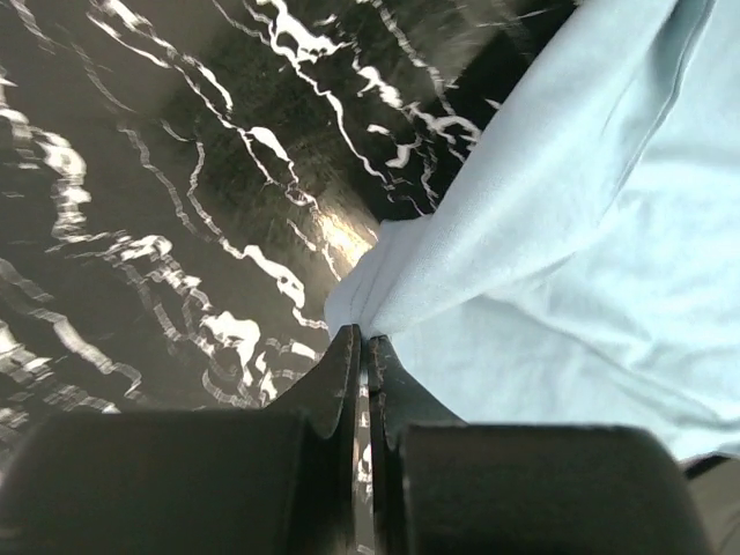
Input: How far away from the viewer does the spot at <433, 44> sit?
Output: 24.8 cm
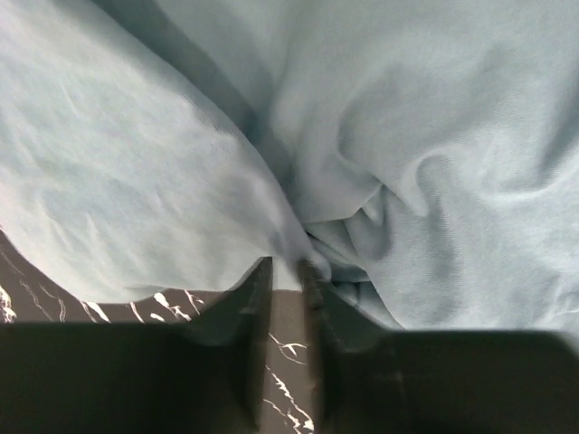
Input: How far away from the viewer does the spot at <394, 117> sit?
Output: 14.4 cm
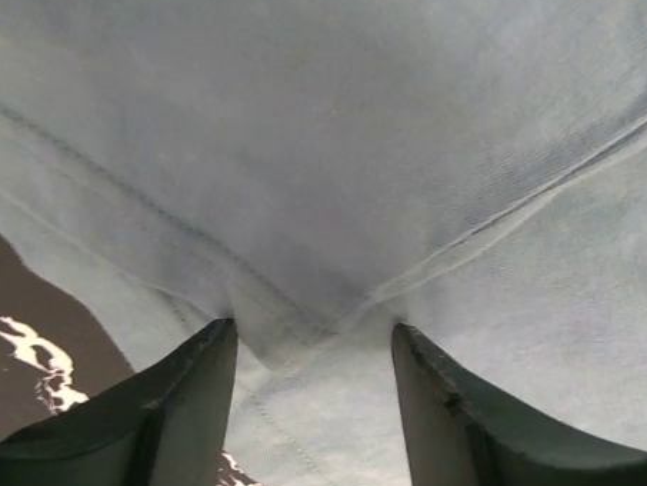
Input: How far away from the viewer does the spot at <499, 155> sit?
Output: 11.9 cm
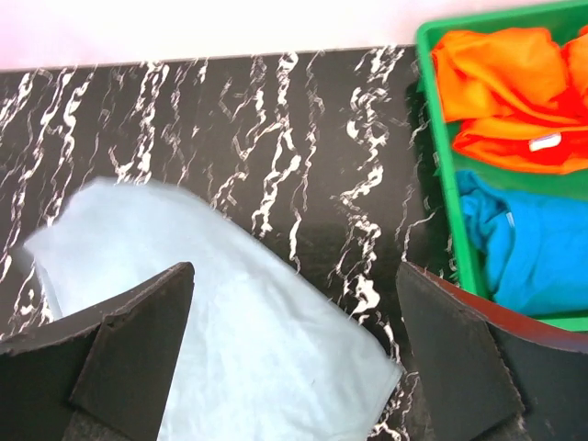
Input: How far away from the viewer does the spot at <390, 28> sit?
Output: 48.3 cm
